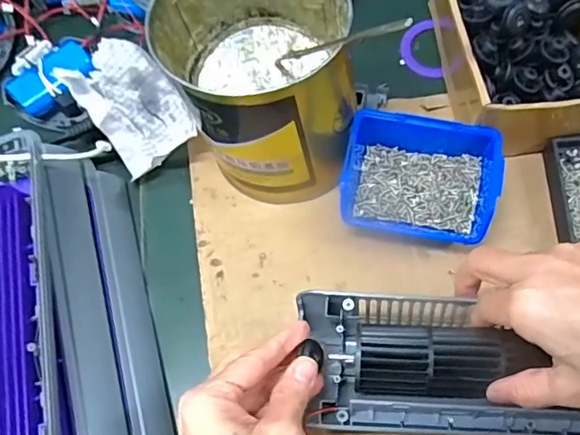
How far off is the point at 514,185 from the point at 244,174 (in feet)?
0.691

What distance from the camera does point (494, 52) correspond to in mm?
364

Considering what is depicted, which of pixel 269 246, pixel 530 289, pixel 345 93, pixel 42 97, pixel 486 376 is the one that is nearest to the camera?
pixel 530 289

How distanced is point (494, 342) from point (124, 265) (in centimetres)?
27.2

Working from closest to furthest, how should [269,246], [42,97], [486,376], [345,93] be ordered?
[486,376], [345,93], [269,246], [42,97]

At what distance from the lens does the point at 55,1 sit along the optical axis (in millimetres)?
519

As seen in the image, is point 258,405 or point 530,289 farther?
point 258,405

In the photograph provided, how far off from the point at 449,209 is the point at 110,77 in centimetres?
26.4

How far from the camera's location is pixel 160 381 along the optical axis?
369 millimetres

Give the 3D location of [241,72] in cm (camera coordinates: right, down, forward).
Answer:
(-3.0, -10.2, 40.8)

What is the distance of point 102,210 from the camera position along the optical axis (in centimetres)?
41.7

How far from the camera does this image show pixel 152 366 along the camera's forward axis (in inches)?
14.64

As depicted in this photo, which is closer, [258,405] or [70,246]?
[258,405]

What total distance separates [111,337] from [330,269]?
15.8cm

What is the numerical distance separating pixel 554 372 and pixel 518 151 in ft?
0.708

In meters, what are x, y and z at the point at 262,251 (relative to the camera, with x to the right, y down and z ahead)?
(-0.017, 0.029, 0.400)

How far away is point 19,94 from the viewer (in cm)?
47.1

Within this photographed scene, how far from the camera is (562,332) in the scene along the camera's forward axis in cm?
22.0

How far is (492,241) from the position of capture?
37.7 cm

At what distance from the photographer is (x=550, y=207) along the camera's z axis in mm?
377

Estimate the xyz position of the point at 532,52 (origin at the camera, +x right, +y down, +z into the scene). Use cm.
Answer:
(17.7, -11.7, 36.3)

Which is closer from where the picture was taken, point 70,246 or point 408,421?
point 408,421

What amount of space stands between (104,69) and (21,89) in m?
0.102
